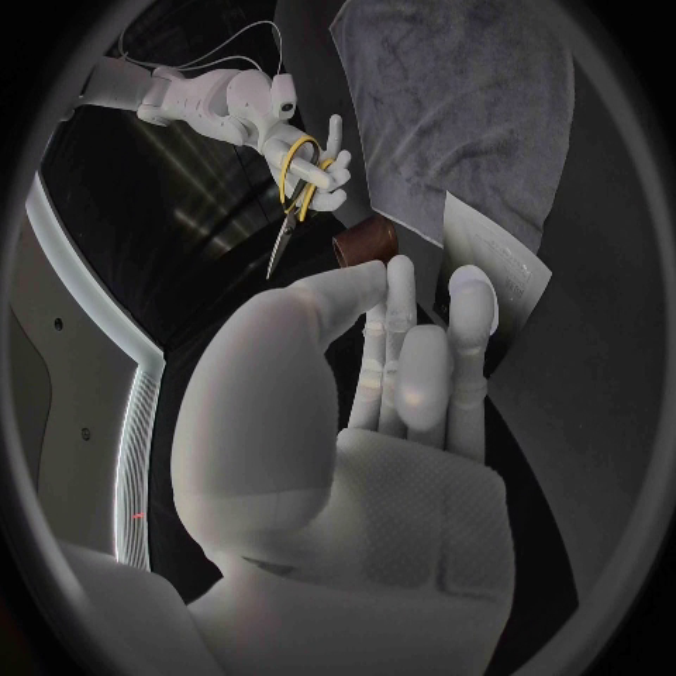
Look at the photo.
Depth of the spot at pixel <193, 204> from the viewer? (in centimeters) I'd estimate 79.9 centimeters.
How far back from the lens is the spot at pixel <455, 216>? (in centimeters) Roughly 17.8 centimeters from the viewpoint.
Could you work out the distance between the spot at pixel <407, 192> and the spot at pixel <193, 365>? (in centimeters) Roughly 149.2 centimeters.
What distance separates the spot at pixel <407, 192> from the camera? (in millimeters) It's roughly 238 millimeters from the lens.
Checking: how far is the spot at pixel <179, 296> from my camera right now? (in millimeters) Depth: 1129 millimeters.
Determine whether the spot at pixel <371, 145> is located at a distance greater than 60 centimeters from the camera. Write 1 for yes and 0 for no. 0
